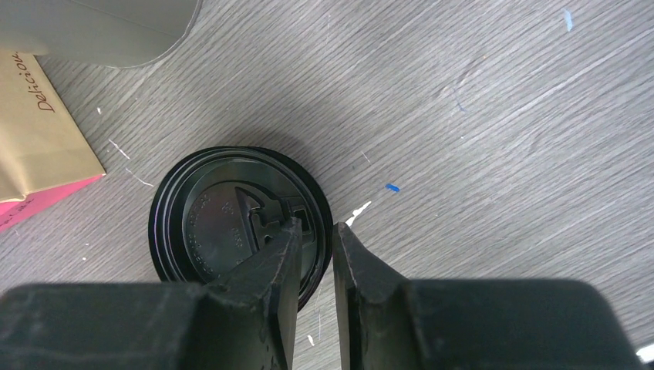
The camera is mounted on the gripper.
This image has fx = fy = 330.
In camera coordinates, pixel <53, 174> has a depth of 6.8 in.
The picture puts pixel <220, 267> at a depth of 7.0 in.
Depth comparison of pixel <397, 242> and pixel <503, 77>: the farther is pixel <397, 242>.
